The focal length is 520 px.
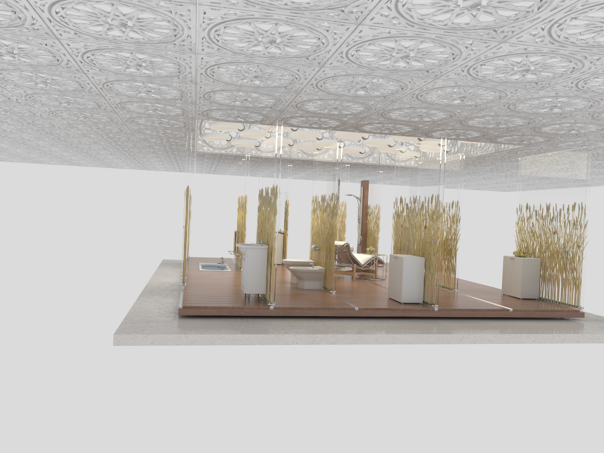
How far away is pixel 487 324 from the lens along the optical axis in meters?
7.67

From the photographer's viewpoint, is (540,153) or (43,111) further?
(540,153)

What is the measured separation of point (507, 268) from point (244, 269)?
5.02 meters

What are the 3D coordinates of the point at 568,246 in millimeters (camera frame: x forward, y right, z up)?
(8649, 4403, -327)

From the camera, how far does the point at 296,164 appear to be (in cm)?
1529

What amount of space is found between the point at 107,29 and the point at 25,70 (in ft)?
6.86

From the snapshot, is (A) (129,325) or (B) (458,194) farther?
(B) (458,194)

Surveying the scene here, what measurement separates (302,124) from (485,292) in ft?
15.6

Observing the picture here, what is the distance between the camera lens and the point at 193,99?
7.03 m

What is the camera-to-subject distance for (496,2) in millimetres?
3552

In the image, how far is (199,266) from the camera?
12407mm

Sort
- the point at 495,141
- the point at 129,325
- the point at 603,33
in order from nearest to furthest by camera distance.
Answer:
1. the point at 603,33
2. the point at 129,325
3. the point at 495,141

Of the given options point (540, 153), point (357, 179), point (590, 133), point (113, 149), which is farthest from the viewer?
point (357, 179)

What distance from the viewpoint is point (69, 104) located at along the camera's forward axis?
7.83 metres

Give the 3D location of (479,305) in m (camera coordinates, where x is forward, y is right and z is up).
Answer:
(8.36, 2.83, -1.26)

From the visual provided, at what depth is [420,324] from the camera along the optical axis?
7398 mm

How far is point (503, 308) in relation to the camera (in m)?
8.11

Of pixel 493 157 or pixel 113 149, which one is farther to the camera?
pixel 113 149

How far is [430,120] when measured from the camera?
775 centimetres

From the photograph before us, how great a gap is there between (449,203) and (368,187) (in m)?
4.88

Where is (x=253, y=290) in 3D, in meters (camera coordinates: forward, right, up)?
(7.66, -0.70, -0.94)

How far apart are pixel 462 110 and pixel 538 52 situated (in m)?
2.46

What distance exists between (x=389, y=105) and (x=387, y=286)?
4.37m
